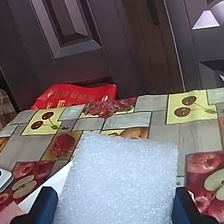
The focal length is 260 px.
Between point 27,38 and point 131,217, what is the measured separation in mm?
1012

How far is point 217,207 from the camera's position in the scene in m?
0.360

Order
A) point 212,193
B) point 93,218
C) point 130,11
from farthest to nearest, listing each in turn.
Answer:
point 130,11, point 212,193, point 93,218

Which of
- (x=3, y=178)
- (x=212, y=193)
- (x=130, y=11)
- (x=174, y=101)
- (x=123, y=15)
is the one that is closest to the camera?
(x=212, y=193)

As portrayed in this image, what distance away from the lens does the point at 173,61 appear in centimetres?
74.5

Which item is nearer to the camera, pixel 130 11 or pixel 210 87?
pixel 130 11

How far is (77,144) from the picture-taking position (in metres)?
0.608

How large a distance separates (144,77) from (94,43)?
0.828 ft

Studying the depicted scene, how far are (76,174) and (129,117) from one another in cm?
51.9

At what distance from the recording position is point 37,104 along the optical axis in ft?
3.312

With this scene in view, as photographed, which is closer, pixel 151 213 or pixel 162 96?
pixel 151 213

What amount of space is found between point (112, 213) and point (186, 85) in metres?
0.852

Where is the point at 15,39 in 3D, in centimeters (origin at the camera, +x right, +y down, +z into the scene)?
(-38.7, -29.7, 97.5)

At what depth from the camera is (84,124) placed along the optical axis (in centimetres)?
67.2

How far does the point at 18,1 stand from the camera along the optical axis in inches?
35.74

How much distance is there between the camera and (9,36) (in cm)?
94.3

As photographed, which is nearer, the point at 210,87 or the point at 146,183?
the point at 146,183

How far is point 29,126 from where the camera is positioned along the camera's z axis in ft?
2.440

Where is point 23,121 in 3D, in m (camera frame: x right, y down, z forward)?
(-0.275, 0.029, 0.775)

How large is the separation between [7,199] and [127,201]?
0.484 m

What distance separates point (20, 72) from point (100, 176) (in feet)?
3.139

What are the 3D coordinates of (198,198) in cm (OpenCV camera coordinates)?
(13.9, 13.9, 38.7)

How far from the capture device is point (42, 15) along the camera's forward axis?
0.919 m
